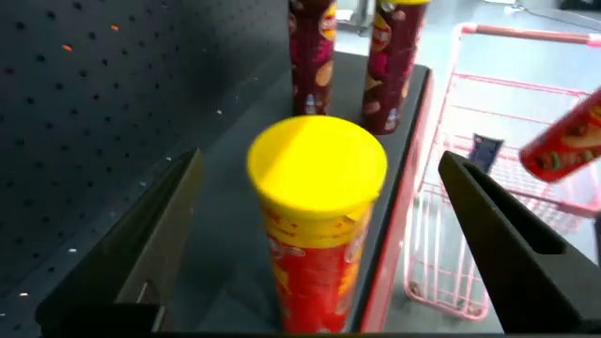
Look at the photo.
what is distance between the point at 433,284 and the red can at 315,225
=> Close to 127.1 cm.
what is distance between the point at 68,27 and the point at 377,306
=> Close to 40.9 cm.
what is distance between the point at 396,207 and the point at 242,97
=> Close to 35.7 cm.
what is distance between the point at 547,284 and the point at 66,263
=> Close to 41.1 cm.
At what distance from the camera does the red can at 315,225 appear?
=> 14.8 cm or so.
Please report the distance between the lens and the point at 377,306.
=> Somewhere near 31.8 cm.
